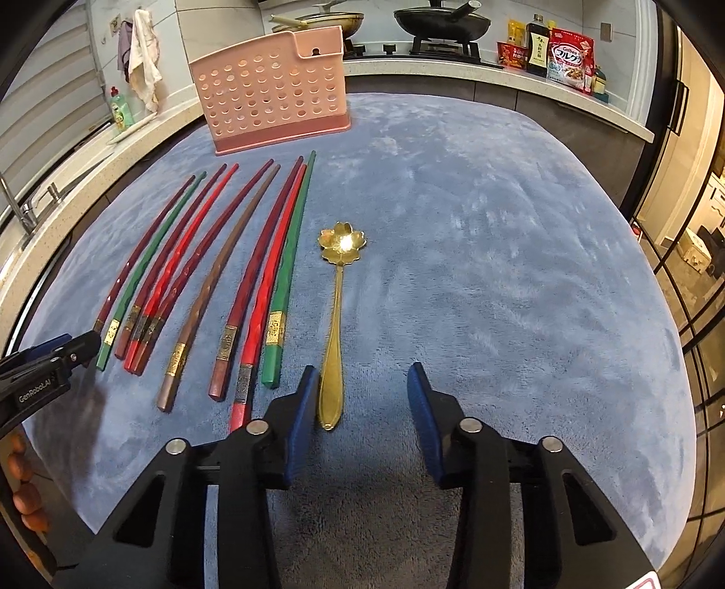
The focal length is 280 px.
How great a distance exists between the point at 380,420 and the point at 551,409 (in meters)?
0.083

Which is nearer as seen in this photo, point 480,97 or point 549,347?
point 549,347

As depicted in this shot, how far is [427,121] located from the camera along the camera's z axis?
1.024 feet

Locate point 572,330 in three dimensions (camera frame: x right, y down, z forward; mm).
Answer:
(118, 15, 127)

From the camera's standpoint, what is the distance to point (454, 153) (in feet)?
0.811

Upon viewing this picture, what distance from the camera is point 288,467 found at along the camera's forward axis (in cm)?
6.6

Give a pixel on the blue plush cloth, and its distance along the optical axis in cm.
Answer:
(499, 254), 16.3 cm

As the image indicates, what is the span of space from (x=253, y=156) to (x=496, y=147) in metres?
0.285

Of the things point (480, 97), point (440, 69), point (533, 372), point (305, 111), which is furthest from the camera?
point (480, 97)

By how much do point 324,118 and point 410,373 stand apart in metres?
0.314

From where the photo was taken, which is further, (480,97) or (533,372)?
(480,97)

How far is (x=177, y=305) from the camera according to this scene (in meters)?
0.155

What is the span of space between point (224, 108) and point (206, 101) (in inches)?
1.15

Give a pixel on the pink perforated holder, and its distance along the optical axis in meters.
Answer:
[272,91], 0.242 meters

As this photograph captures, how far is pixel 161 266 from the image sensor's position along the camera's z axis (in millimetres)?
177

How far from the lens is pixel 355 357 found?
13.0 centimetres

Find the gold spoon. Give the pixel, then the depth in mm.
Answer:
(335, 317), 143 mm

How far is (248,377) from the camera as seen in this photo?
4.77 inches

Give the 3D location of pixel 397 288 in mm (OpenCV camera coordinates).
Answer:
(18, -9, 151)

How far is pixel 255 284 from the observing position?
16.0 centimetres
